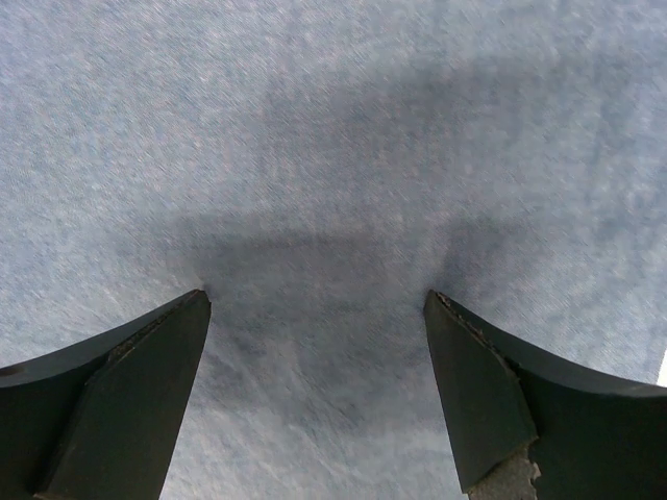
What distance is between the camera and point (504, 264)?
5.62 inches

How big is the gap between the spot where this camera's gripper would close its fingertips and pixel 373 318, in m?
0.023

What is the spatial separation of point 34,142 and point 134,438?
0.103 meters

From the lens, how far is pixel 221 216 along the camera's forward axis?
0.141 metres

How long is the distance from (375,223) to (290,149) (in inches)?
1.47

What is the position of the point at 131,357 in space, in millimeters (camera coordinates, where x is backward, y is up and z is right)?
(-93, -23, -47)

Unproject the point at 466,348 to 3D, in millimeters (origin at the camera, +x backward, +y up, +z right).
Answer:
(-107, -24, 35)

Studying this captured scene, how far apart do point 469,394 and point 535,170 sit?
0.074 meters

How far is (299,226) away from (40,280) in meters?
0.103

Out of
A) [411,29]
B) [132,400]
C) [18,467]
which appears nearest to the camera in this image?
[18,467]

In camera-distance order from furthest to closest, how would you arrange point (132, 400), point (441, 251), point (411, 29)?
1. point (441, 251)
2. point (411, 29)
3. point (132, 400)

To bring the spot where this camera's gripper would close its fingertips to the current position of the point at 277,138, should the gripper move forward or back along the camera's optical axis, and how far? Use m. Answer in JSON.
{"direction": "back", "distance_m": 0.020}

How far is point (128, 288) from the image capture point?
15.3 centimetres

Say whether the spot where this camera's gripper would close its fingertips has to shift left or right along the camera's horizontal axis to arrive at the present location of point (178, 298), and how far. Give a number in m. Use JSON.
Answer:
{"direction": "left", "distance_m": 0.044}

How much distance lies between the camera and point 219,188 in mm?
137

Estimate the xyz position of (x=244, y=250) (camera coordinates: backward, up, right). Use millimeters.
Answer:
(-145, 2, -32)

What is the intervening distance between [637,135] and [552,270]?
0.049m

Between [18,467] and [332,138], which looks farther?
[332,138]

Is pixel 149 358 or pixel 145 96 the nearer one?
pixel 149 358

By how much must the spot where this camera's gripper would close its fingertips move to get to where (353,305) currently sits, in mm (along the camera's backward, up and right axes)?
(-2, -2, 14)

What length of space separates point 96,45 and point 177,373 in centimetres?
10.1

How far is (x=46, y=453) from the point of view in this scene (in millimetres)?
67

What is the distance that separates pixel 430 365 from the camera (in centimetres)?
16.1

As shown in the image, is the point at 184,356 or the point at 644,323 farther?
the point at 644,323

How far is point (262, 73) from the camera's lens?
0.402 feet

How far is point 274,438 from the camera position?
179mm

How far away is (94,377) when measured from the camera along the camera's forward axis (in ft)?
0.260
